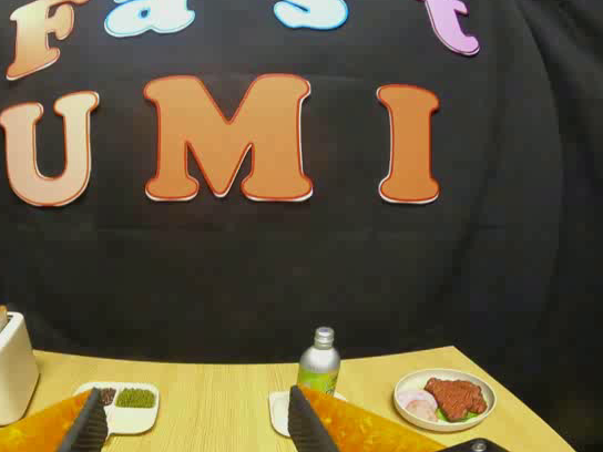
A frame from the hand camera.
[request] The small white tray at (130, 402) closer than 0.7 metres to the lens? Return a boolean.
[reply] True
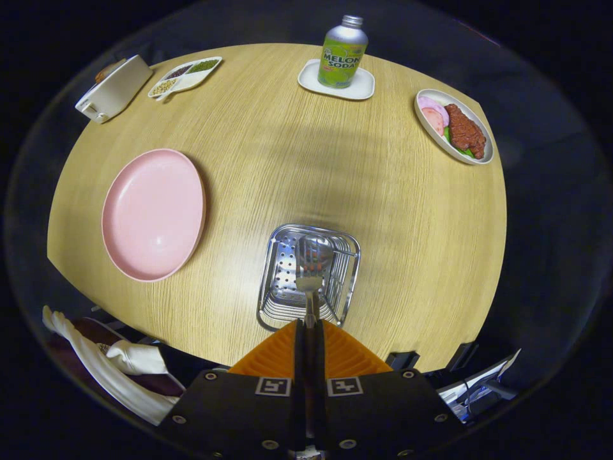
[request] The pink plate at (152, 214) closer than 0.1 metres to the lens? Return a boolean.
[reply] False
